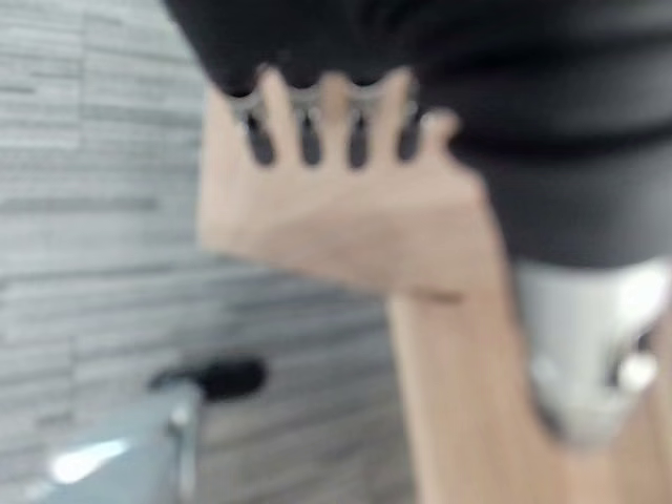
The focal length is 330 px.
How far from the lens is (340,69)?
0.087 m

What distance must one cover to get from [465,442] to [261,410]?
0.374 metres

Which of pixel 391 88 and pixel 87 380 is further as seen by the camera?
pixel 87 380

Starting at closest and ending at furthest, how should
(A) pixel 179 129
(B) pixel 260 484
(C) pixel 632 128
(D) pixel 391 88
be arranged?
(C) pixel 632 128
(D) pixel 391 88
(B) pixel 260 484
(A) pixel 179 129

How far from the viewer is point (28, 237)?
48.7cm

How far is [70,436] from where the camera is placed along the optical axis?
1.513ft

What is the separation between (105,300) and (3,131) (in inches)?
12.03

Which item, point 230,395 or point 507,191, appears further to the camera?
point 230,395

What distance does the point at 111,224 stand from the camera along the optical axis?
532 mm

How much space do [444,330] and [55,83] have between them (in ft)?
2.631

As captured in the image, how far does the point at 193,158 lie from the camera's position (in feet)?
1.984

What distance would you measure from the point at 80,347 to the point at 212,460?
0.863 feet

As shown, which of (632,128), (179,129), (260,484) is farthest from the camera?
(179,129)

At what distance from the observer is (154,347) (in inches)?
20.49

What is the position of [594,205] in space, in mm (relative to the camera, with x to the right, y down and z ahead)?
(65, -17, 85)

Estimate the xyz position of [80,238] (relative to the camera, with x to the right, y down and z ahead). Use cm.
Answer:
(-40.9, -5.0, 51.2)

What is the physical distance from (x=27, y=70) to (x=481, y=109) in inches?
30.36

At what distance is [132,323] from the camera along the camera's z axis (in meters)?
0.516

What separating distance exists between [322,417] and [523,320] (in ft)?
1.828

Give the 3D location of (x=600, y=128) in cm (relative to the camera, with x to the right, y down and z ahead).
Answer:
(5.7, -3.2, 7.3)

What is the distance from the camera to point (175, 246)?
562mm

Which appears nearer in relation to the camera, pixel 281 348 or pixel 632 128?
pixel 632 128

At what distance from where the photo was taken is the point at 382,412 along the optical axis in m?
0.648
